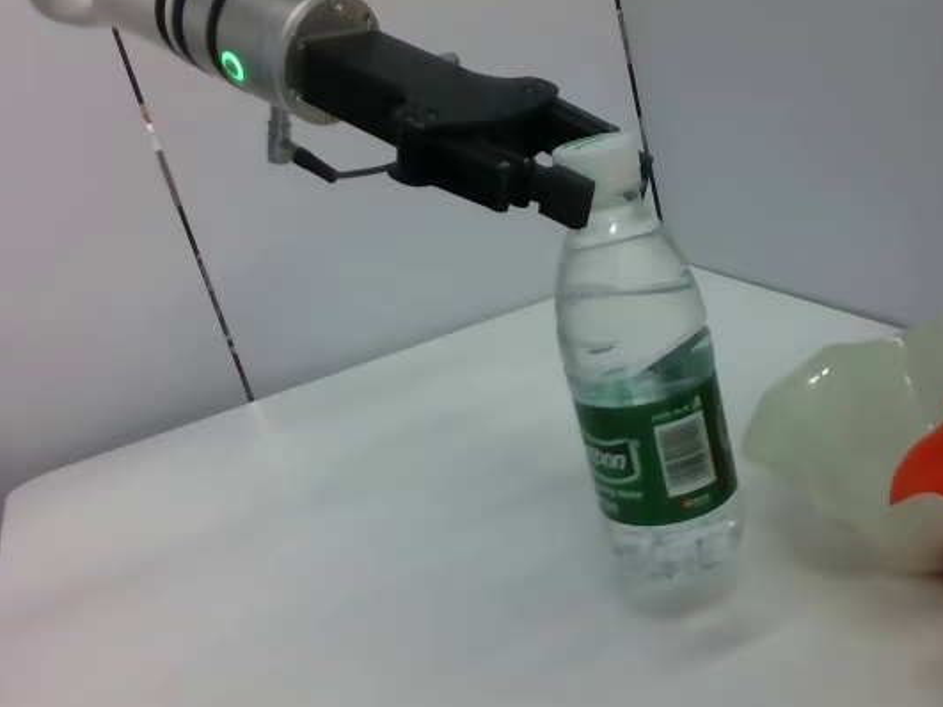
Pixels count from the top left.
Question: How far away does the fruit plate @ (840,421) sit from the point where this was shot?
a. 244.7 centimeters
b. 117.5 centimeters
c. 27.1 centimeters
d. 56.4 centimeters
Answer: d

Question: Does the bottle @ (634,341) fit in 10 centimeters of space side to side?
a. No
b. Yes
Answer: b

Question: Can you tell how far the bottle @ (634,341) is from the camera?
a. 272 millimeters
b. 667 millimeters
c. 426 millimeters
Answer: c

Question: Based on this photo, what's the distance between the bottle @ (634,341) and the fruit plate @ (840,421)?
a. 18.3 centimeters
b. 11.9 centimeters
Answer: a

